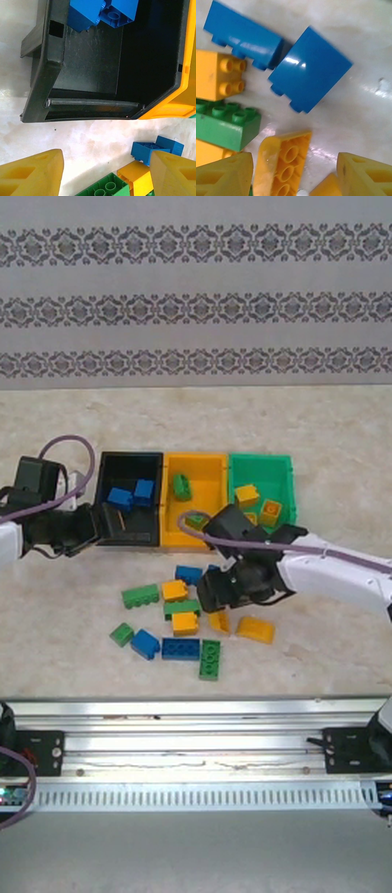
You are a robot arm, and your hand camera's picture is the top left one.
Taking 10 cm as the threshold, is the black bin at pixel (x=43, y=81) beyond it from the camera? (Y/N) N
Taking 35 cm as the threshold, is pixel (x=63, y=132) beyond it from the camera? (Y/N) N
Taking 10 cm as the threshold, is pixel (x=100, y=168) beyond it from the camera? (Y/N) Y
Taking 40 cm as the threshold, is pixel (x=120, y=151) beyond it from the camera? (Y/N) N
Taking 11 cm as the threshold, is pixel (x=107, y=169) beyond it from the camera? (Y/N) Y
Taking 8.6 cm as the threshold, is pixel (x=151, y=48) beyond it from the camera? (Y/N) Y
